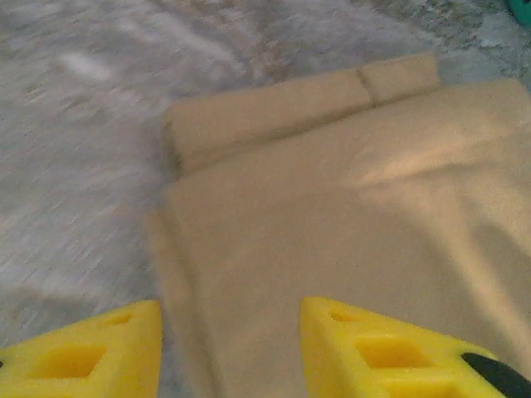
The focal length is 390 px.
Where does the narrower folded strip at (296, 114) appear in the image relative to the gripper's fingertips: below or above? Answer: Above
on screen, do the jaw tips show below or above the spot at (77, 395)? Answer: Above
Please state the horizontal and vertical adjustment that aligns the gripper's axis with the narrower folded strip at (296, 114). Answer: Right: 4.0 centimeters and up: 0.6 centimeters
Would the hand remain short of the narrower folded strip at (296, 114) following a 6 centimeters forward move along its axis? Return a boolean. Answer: True
